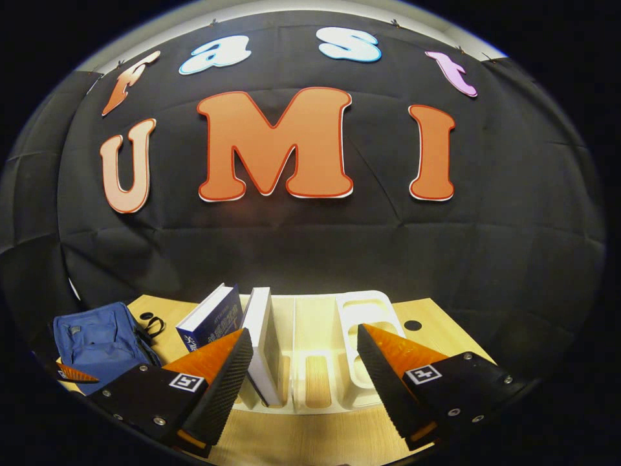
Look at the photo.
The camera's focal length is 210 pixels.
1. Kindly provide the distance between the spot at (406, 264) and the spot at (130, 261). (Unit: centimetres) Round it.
92
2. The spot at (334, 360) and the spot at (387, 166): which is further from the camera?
spot at (387, 166)
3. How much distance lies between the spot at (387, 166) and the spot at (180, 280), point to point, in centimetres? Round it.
72
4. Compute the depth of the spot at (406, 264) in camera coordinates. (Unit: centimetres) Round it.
57
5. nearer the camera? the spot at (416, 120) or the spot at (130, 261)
spot at (416, 120)
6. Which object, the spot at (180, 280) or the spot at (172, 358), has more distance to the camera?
spot at (180, 280)
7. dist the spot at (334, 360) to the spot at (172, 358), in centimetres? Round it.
40
